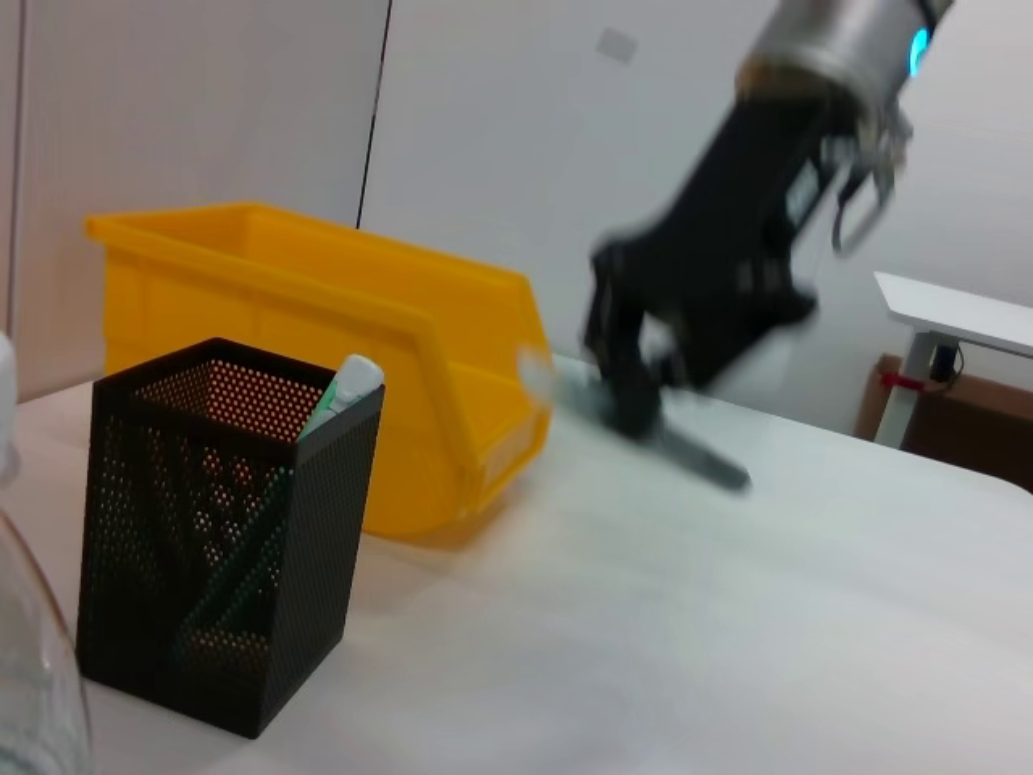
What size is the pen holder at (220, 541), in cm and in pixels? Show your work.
Actual span ≈ 13.0 cm
Edge pixels: (183, 712), (247, 348)
Span in pixels = sqrt((247 - 183)^2 + (712 - 348)^2) = 370 px
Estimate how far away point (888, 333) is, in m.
2.68
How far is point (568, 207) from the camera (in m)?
0.85
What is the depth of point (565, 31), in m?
0.81
